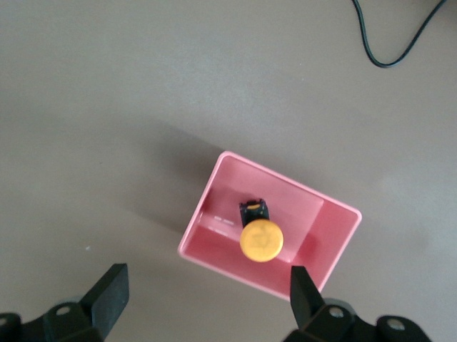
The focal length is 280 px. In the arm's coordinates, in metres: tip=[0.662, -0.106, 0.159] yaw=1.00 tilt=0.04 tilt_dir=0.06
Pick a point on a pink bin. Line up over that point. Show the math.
Pink bin: at (208, 214)
Spot straight below the gripper: (216, 203)
Gap right in the image ≈ -0.010 m
Gap up in the image ≈ -0.014 m
Image right, in the arm's axes = (cos(yaw), sin(yaw)) = (cos(1.00), sin(1.00)) = (0.540, 0.841)
Image up, in the arm's axes = (-sin(yaw), cos(yaw)) = (-0.841, 0.540)
Move = gap right · image right + gap up · image up = -0.010 · (0.540, 0.841) + (-0.014) · (-0.841, 0.540) = (0.006, -0.016) m
Target = tip + move = (0.662, -0.106) + (0.006, -0.016) = (0.668, -0.122) m
Length of the move = √(0.006² + (-0.016)²) = 0.017 m
Lined up already (within 0.02 m)? 0.017 < 0.02, so yes
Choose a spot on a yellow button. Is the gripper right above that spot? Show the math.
Yellow button: at (260, 240)
Spot straight below the gripper: (216, 203)
Gap right in the image ≈ 0.041 m
Gap up in the image ≈ -0.013 m
Image right, in the arm's axes = (cos(yaw), sin(yaw)) = (cos(1.00), sin(1.00)) = (0.540, 0.841)
Image up, in the arm's axes = (-sin(yaw), cos(yaw)) = (-0.841, 0.540)
Move = gap right · image right + gap up · image up = 0.041 · (0.540, 0.841) + (-0.013) · (-0.841, 0.540) = (0.033, 0.027) m
Target = tip + move = (0.662, -0.106) + (0.033, 0.027) = (0.695, -0.079) m
Length of the move = √(0.033² + 0.027²) = 0.043 m
Lined up (within 0.02 m)? 0.043 ≥ 0.02, so no
